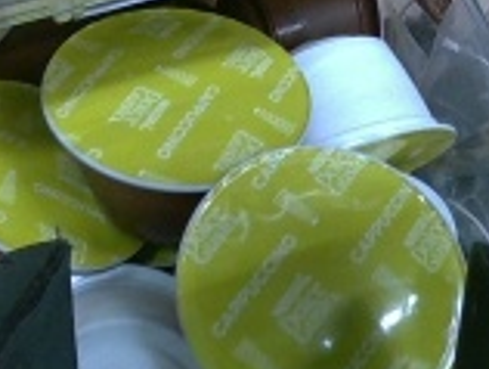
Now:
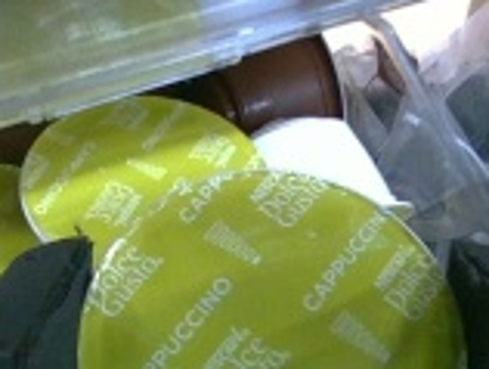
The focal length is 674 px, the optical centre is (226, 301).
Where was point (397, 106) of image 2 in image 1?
[434, 36]
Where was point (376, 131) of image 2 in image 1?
[414, 56]
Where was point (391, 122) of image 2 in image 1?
[429, 50]
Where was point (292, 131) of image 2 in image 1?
[329, 50]
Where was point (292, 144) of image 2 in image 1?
[330, 63]
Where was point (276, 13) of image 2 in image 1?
out of view
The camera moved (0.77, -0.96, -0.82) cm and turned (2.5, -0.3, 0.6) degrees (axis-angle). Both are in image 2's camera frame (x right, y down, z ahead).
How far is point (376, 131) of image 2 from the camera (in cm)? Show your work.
Match in image 1: (414, 56)
Lens distortion: small
With the camera's turn undone = (414, 56) rotated by (-2.5, 0.3, -0.6) degrees = (413, 87)
Disparity in y = 87 - 131 = -44 px
Pixels from centre = 87 - 301 = -214 px
Depth = (focal length × move down - pixels from centre × move ahead) / disparity = (674 × (-0.96) - (-214) × (-0.82)) / (-44) = (-647.04 - 175.48) / (-44) = -822.52 / (-44) = 18.7 cm
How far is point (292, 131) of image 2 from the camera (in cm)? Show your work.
Match in image 1: (329, 50)
Lens distortion: small
With the camera's turn undone = (329, 50) rotated by (-2.5, 0.3, -0.6) degrees = (329, 82)
Disparity in y = 82 - 131 = -49 px
Pixels from centre = 82 - 301 = -219 px
Depth = (focal length × move down - pixels from centre × move ahead) / disparity = (674 × (-0.96) - (-219) × (-0.82)) / (-49) = (-647.04 - 179.58) / (-49) = -826.62 / (-49) = 16.9 cm
